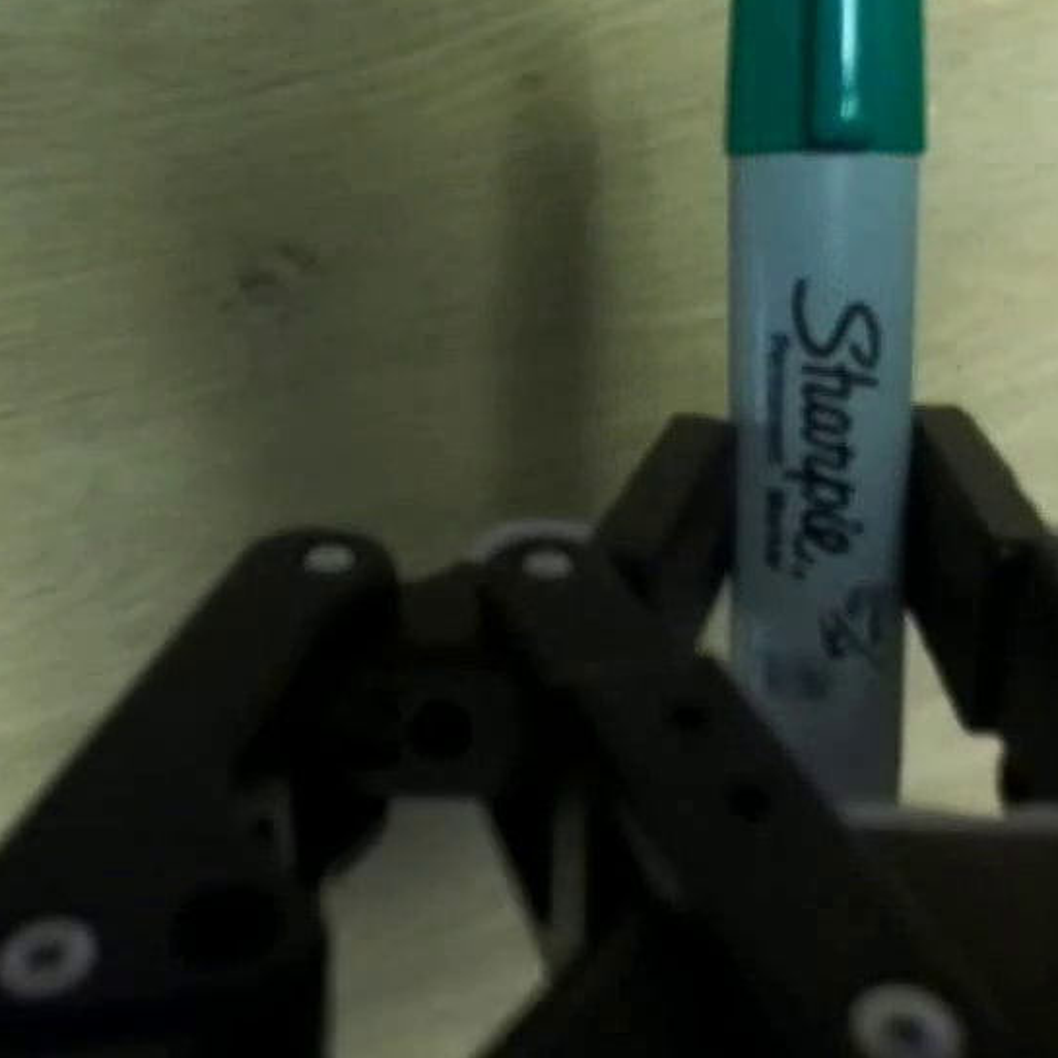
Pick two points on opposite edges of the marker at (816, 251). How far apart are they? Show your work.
Actual span ≈ 1.9 cm
Edges: (730, 251), (915, 251)
Span in pixels = 915 − 730 = 185 px
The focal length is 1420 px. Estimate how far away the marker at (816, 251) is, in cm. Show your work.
Depth = focal length × actual span ÷ span in pixels = 1420 × 1.9 ÷ 185 = 14.6 cm
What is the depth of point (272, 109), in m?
0.287
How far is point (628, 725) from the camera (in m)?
0.101
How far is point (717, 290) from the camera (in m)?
0.335
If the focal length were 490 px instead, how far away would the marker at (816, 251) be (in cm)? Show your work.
Depth = focal length × actual span ÷ span in pixels = 490 × 1.9 ÷ 185 = 5.0 cm
